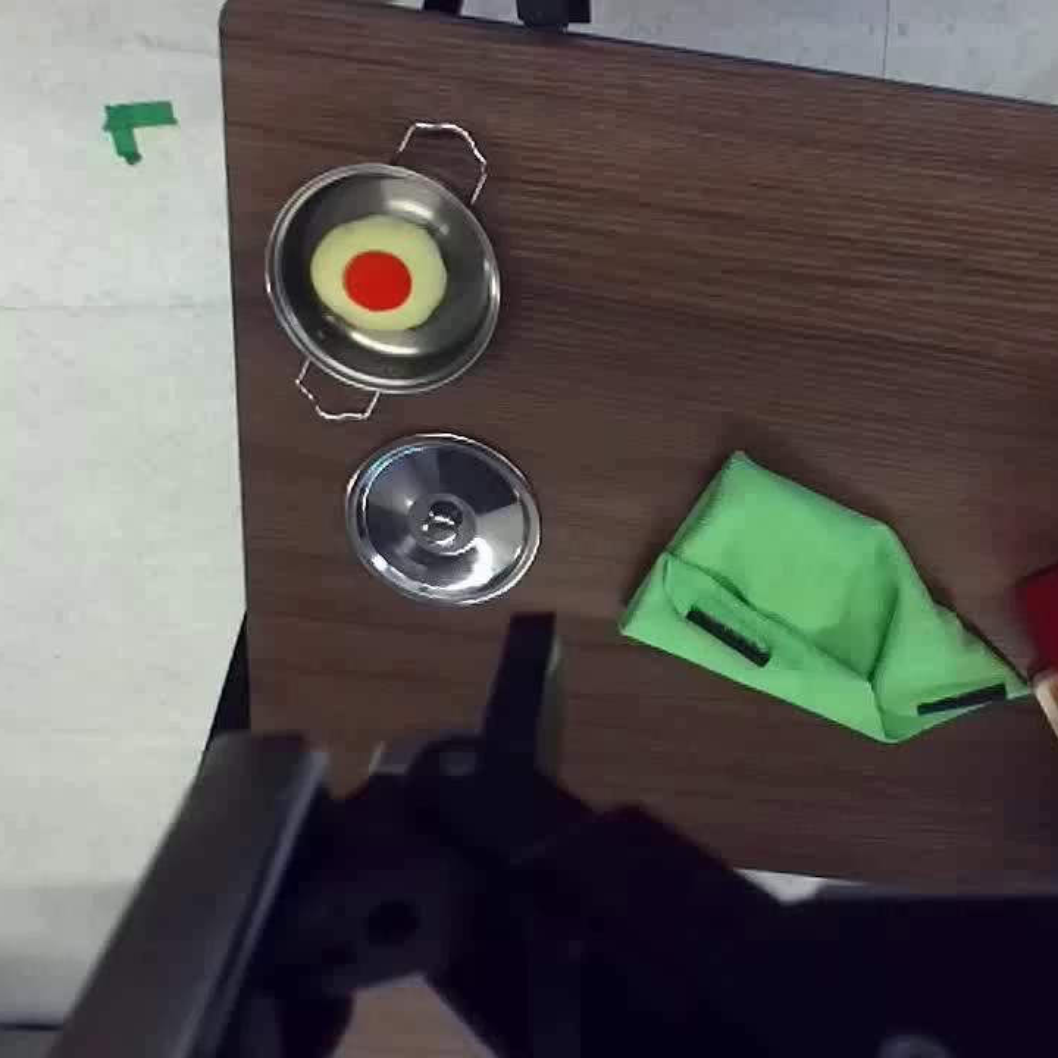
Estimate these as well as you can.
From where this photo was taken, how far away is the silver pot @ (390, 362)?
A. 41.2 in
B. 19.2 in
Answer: B.
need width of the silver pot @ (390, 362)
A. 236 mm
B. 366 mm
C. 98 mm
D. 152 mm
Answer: C.
